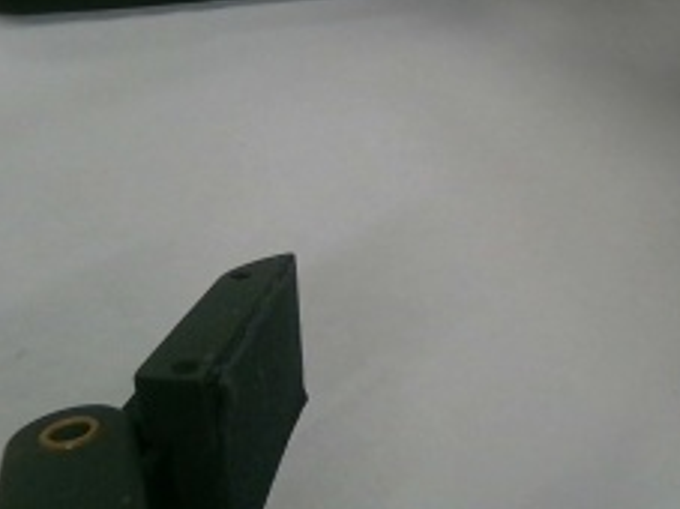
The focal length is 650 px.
Tell me the distance from the viewpoint to the spot at (130, 270). (Unit: cm) Number only. 16.3
Which one is less deep in the scene, the spot at (546, 67) or the spot at (211, 112)? spot at (211, 112)
Is the camera more than 50 cm away from the spot at (417, 100)? (Y/N) N
does the spot at (519, 46) sit further than 10 cm away from the lens
(Y/N) Y
Can you tell how far the spot at (40, 4) is from the camera (cm)? Number only. 19.0
Report the depth value at the spot at (504, 235). (Unit: cm) Number only. 19.8
Give an estimate of the distance between the spot at (130, 270) and the spot at (519, 46). (Unit: cm) Number only. 16.5
